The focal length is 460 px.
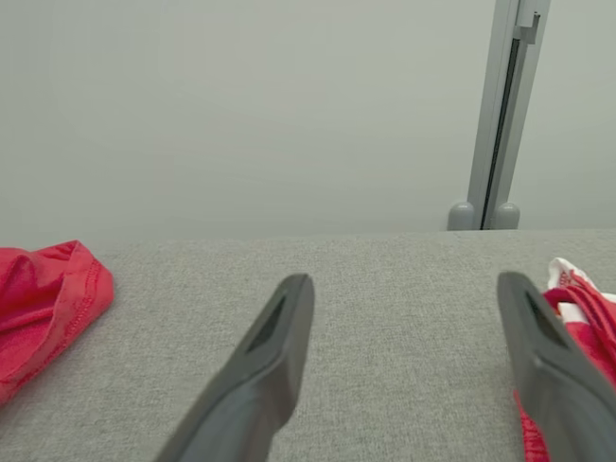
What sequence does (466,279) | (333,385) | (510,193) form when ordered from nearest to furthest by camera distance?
(333,385) < (466,279) < (510,193)

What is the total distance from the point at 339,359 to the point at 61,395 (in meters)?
0.127

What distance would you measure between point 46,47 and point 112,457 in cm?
55.5

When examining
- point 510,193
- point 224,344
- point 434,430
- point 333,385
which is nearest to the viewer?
point 434,430

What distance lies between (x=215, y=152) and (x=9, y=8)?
26.0 centimetres

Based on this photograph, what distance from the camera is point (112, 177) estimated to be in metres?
0.692

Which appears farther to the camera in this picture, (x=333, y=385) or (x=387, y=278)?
(x=387, y=278)

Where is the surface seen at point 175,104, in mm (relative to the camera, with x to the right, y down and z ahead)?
(-159, -157, 638)

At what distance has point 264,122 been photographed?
25.24 inches

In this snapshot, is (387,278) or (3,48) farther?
(3,48)

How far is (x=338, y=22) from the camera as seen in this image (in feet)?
1.889

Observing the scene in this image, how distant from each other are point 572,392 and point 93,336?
0.857ft

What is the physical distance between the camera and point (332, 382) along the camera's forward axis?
22.1 cm

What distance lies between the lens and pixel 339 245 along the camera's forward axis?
354 mm

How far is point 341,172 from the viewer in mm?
670

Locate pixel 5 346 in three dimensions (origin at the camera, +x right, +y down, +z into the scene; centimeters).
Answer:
(-15.2, 6.0, 27.0)

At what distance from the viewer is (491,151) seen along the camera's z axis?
64.8cm

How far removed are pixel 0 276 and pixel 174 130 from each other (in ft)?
1.350

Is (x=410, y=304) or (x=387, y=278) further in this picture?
(x=387, y=278)

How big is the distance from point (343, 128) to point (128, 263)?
14.59 inches

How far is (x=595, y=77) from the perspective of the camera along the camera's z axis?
1.880 ft

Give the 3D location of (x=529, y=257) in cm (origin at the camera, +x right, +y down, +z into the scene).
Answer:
(16.2, 1.9, 31.8)

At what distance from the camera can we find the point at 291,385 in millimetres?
84
